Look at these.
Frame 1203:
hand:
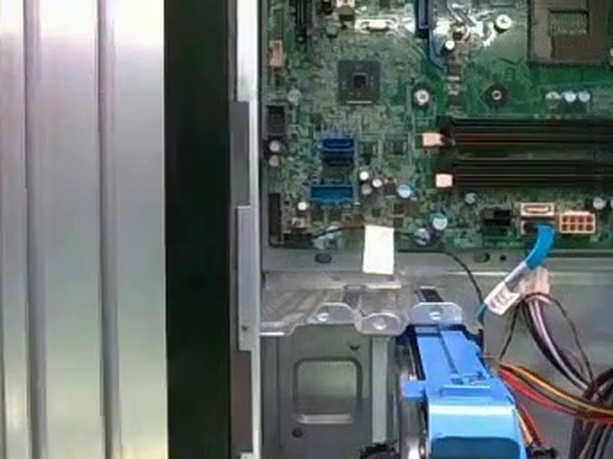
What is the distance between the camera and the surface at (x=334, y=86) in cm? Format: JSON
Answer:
{"result_cm": 36.4}
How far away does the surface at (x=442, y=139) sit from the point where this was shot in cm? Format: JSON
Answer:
{"result_cm": 34.4}
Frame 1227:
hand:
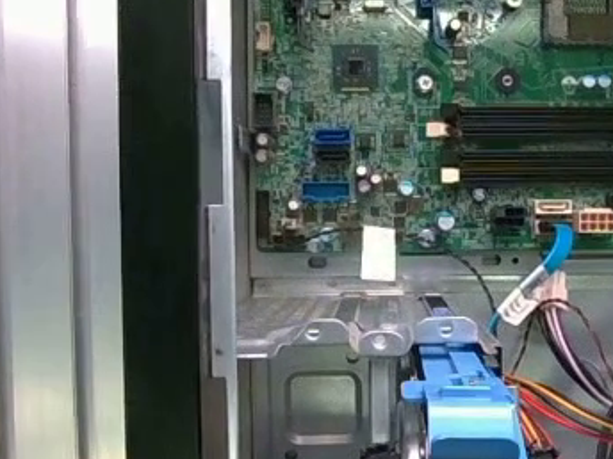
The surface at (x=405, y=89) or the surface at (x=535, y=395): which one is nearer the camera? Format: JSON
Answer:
{"result": "surface at (x=535, y=395)"}
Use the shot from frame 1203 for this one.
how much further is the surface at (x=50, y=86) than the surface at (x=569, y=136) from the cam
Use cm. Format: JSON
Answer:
{"result_cm": 5.3}
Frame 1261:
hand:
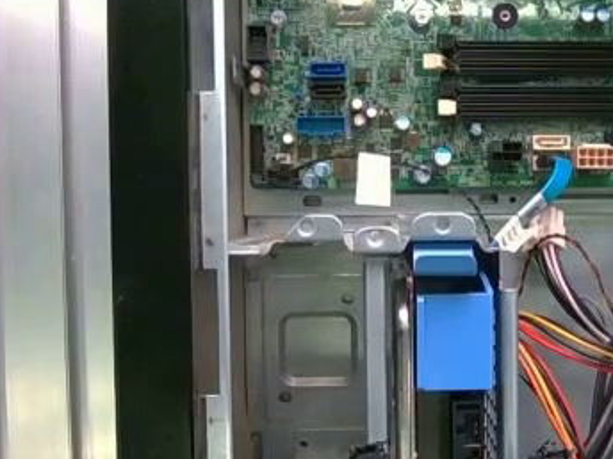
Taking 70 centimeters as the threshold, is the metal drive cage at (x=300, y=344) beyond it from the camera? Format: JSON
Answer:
{"result": false}
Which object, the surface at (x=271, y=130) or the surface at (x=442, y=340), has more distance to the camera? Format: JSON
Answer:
{"result": "surface at (x=271, y=130)"}
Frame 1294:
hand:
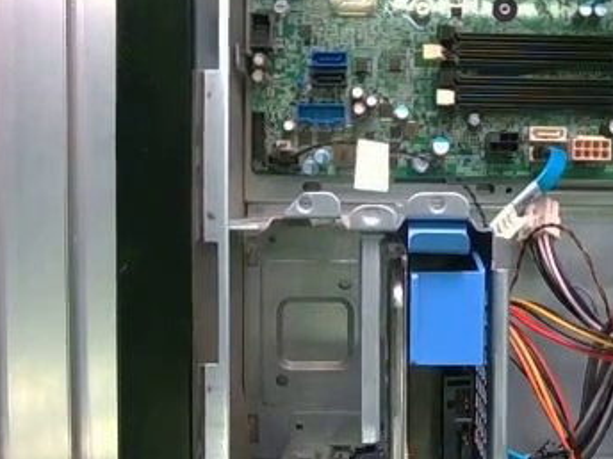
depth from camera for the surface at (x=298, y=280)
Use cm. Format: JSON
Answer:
{"result_cm": 34.9}
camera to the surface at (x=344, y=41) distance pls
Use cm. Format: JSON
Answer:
{"result_cm": 32.9}
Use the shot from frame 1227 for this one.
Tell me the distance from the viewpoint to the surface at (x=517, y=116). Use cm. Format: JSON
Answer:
{"result_cm": 31.5}
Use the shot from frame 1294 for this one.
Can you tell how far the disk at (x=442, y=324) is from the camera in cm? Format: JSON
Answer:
{"result_cm": 19.0}
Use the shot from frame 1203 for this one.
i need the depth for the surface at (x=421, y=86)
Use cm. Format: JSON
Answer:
{"result_cm": 35.8}
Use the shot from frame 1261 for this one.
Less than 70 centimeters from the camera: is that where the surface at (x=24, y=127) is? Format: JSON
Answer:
{"result": true}
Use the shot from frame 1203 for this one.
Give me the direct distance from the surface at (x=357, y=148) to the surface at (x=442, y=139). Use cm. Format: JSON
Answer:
{"result_cm": 4.5}
